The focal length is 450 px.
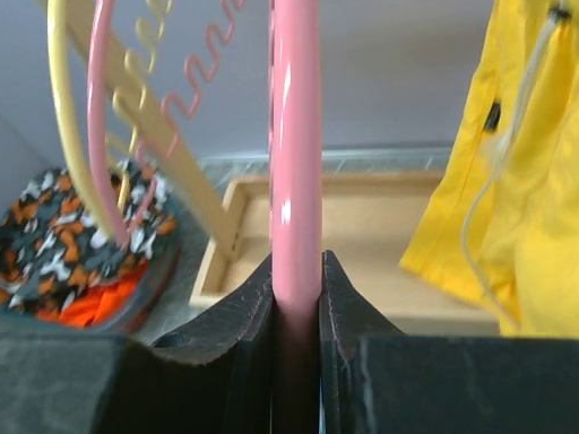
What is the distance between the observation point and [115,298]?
2.118ft

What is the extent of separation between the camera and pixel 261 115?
78.3cm

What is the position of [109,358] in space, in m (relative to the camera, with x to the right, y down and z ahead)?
(-0.014, 0.011, 0.035)

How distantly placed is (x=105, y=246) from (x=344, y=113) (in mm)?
436

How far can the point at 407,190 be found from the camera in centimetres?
68.7

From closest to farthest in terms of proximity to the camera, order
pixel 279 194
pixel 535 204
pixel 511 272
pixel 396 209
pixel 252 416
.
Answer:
pixel 252 416
pixel 279 194
pixel 535 204
pixel 511 272
pixel 396 209

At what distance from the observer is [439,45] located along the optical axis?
0.605 m

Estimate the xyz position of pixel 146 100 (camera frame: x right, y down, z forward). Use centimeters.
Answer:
(-12.3, -10.1, 38.8)

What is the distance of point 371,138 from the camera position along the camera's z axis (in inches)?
30.90

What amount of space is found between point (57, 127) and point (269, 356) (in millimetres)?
950

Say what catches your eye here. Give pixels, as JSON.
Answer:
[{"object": "hanger", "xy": [294, 104]}]

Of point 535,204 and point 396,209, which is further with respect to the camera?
point 396,209

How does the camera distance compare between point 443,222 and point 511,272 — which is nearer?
point 511,272

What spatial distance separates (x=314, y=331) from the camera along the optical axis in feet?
0.328

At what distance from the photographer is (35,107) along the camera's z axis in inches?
34.07

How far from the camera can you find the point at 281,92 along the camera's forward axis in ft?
0.348

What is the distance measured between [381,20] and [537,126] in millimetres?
322

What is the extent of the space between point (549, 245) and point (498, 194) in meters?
0.111
